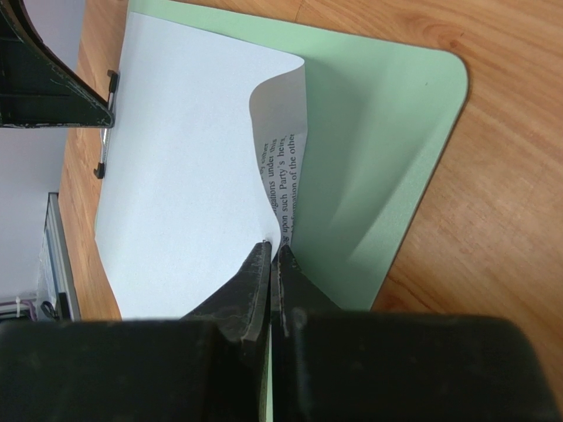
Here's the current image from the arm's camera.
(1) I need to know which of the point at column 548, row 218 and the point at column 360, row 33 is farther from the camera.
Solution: The point at column 360, row 33.
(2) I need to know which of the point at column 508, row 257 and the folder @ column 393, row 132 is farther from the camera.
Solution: The folder @ column 393, row 132.
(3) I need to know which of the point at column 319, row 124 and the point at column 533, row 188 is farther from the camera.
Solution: The point at column 319, row 124.
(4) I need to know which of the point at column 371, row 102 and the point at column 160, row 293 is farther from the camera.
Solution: The point at column 160, row 293.
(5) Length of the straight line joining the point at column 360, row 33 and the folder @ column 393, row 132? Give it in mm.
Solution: 37 mm.
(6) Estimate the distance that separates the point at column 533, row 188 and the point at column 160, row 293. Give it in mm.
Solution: 222 mm.
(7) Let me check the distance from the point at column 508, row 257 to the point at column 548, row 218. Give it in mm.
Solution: 12 mm.
